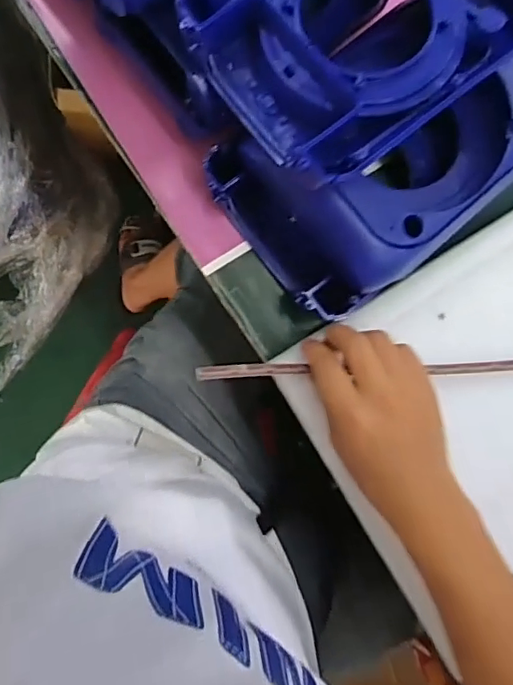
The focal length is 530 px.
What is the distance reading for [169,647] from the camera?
9.80 inches

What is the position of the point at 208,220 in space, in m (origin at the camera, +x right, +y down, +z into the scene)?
(-0.045, -0.116, 0.484)

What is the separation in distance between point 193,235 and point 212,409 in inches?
8.47

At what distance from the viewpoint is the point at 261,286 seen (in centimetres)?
49.2

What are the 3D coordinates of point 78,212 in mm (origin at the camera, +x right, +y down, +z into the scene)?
(-376, -274, 1057)

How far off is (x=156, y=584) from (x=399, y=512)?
0.188 metres

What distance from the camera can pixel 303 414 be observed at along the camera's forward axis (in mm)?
458

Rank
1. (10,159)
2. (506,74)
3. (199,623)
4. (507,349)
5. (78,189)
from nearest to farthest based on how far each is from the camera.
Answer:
(199,623) → (506,74) → (507,349) → (10,159) → (78,189)

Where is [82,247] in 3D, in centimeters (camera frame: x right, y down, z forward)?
(-37.2, -20.5, 108.6)

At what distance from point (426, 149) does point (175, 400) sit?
1.206ft

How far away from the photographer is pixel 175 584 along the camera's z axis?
1.005 feet

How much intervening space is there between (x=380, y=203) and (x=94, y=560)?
30.9cm

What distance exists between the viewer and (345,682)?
1.319m

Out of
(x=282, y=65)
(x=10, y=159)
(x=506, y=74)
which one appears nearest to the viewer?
(x=282, y=65)

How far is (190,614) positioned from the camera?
28.0 cm

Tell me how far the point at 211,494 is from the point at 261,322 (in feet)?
0.496

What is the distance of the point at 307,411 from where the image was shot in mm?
454

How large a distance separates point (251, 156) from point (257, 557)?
331mm

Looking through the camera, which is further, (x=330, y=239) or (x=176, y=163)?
(x=176, y=163)

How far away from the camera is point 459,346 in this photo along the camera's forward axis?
0.651m

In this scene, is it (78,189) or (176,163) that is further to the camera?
(78,189)

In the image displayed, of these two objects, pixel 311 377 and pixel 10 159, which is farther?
pixel 10 159

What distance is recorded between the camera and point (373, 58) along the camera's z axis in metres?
0.419
